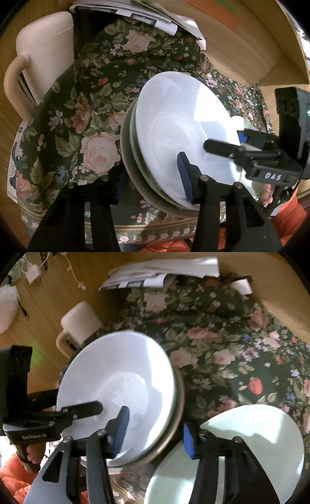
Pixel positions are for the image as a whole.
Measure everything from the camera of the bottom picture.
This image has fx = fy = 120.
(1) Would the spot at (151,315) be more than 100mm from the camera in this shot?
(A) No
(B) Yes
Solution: B
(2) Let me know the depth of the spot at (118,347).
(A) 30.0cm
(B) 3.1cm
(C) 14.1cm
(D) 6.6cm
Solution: C
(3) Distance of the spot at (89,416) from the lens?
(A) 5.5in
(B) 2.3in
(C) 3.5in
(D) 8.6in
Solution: A
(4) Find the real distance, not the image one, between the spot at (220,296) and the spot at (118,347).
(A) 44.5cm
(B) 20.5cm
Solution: B
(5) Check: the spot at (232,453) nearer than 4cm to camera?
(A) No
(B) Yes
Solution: A
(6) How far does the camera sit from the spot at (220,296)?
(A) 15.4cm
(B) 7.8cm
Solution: A
